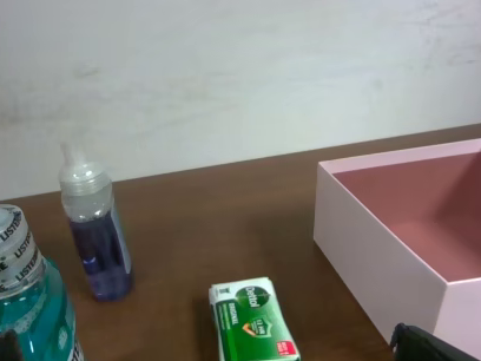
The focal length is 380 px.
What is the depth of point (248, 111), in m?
0.61
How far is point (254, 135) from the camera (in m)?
0.63
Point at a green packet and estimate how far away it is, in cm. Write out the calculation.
Pixel: (259, 355)
Edge pixels: (219, 336), (285, 326)
Apparent span = √((285 − 219)² + (336 − 326)²) = 67 px
Actual span ≈ 5.0 cm
Distance = focal length × actual span / apparent span = 380 × 5.0 / 67 = 28.4 cm
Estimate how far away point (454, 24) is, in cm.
60.7
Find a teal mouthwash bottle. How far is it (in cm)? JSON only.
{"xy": [13, 277], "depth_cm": 16.4}
